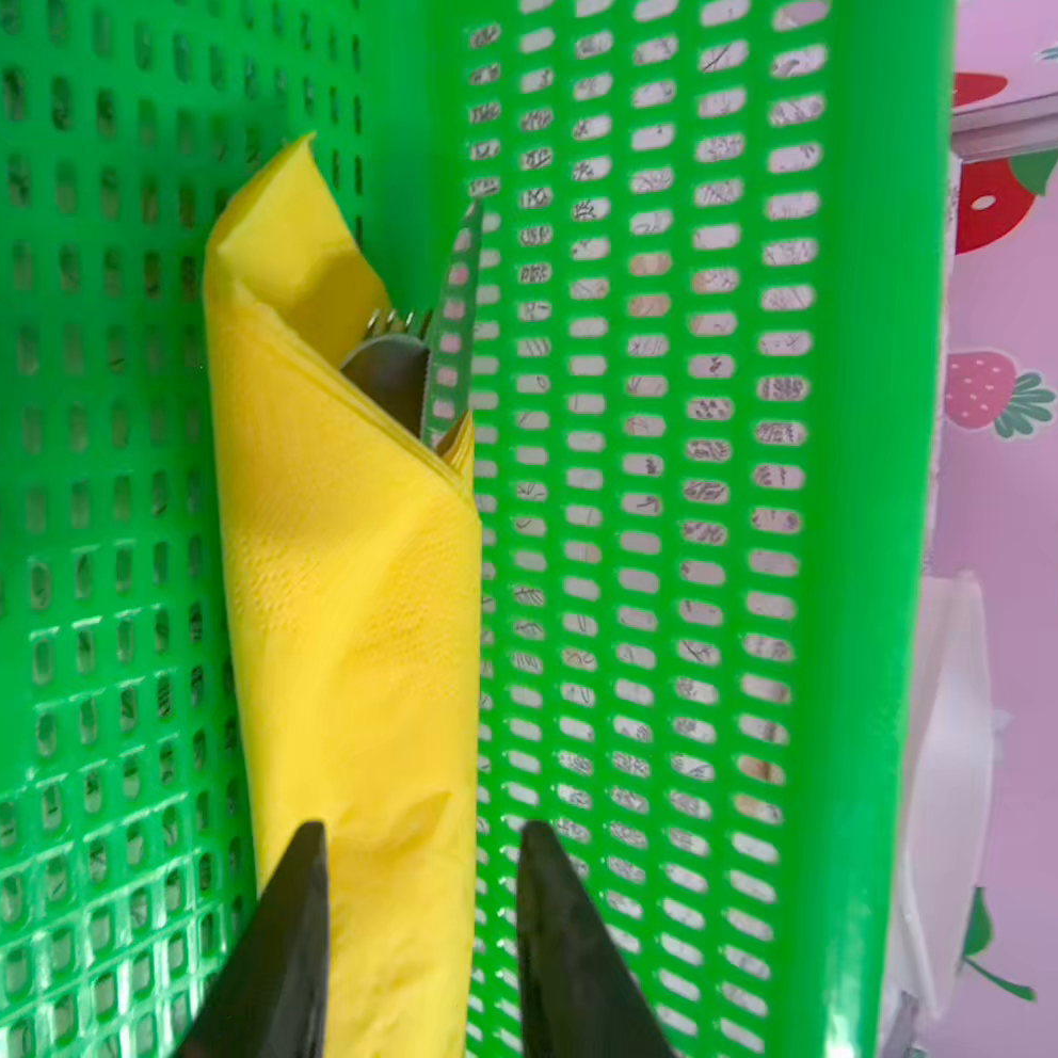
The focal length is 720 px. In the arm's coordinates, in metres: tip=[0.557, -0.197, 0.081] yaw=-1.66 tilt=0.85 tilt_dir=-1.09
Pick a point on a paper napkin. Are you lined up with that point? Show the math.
Paper napkin: pixel (354, 608)
Spot straight below the gripper: (258, 761)
Offset right in the picture ≈ 0.013 m
Offset up in the picture ≈ 0.024 m
Picture right, in the arm's axes = (cos(yaw), sin(yaw)) = (cos(-1.66), sin(-1.66)) = (-0.089, -0.996)
Picture up, in the arm's axes = (-sin(yaw), cos(yaw)) = (0.996, -0.089)
Move = offset right × picture right + offset up × picture up = 0.013 × (-0.089, -0.996) + 0.024 × (0.996, -0.089) = (0.023, -0.015) m
Goal = tip + move = (0.557, -0.197) + (0.023, -0.015) = (0.580, -0.212) m
Length of the move = √(0.023² + (-0.015)²) = 0.027 m
Lined up (within 0.02 m)? 0.027 ≥ 0.02, so no
